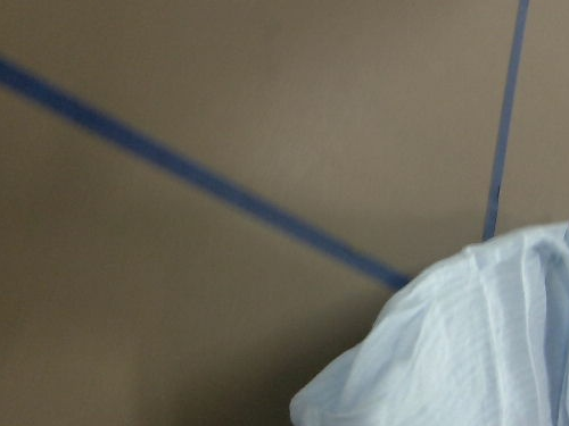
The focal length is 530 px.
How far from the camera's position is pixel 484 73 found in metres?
0.348

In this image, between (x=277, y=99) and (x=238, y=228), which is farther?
(x=277, y=99)

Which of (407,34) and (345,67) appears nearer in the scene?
(345,67)

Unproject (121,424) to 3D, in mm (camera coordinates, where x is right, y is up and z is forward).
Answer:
(-62, -80, 201)

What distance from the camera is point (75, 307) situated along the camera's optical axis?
0.651ft

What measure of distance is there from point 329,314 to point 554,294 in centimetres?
17.2

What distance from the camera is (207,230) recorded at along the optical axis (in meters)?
0.229

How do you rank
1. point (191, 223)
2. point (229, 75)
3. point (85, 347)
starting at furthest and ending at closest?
point (229, 75), point (191, 223), point (85, 347)

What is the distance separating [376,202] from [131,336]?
14.2 centimetres

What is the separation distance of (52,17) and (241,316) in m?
0.145

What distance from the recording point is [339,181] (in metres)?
0.270

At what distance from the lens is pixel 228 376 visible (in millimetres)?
224

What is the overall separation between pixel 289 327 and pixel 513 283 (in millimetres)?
153

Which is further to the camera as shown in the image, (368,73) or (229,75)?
(368,73)

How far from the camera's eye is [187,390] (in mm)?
215

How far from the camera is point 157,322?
0.213 meters

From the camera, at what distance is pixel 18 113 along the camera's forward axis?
0.651 ft

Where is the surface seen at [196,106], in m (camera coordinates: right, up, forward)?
(-0.039, 0.048, 0.236)

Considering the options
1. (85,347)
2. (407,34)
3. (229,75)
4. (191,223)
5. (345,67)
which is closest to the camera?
(85,347)

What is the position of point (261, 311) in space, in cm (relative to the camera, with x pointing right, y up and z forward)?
(-1.0, -4.4, 23.6)

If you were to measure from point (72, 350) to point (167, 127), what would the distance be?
0.319ft

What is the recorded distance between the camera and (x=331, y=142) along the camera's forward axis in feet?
0.892

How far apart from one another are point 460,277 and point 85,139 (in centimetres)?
20.5
